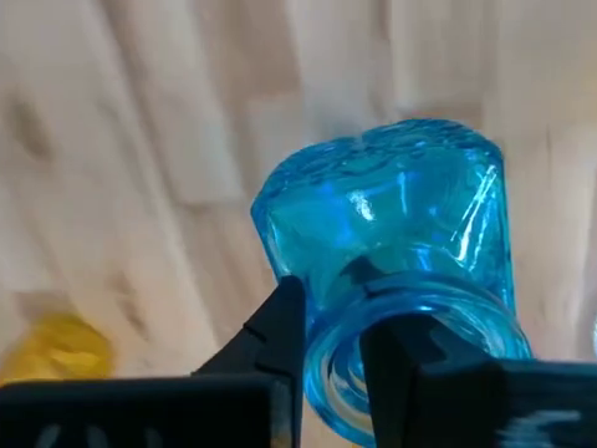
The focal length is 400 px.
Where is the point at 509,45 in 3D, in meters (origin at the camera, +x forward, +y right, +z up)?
(0.178, 0.093, 0.079)

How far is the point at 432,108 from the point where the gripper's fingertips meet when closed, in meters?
0.124

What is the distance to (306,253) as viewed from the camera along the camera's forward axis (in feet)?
0.344

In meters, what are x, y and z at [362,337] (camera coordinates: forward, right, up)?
(0.087, 0.014, -0.025)

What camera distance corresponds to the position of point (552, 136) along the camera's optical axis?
0.633ft

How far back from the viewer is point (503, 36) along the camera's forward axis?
6.96 inches

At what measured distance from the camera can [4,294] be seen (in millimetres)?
269

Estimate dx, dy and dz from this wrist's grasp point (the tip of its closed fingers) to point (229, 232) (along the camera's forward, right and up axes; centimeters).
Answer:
(12.3, -4.8, 1.4)

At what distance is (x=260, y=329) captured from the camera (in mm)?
73

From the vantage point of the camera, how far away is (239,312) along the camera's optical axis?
0.845ft

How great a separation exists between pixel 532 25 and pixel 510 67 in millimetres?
18

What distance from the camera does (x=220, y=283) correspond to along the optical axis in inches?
9.78

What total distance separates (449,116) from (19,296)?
0.291 meters

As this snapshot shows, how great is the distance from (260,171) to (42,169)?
12.6 centimetres

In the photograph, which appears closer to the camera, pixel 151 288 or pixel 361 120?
pixel 361 120

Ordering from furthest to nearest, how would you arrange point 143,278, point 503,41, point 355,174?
point 143,278
point 503,41
point 355,174

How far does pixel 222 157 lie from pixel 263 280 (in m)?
0.079

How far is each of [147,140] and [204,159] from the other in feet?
0.105

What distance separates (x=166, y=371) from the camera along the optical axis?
0.287 meters

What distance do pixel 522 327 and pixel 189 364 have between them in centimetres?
21.8

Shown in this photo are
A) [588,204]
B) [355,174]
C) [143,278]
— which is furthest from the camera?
[143,278]

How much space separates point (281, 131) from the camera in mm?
204

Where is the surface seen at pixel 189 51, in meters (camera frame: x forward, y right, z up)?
(0.191, -0.052, 0.082)

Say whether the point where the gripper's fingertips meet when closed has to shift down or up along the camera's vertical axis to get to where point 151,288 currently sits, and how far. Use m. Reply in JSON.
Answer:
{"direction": "down", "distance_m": 0.023}

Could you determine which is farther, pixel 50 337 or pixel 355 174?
pixel 50 337

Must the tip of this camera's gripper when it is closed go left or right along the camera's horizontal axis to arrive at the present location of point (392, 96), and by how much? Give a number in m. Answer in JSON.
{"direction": "right", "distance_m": 0.036}
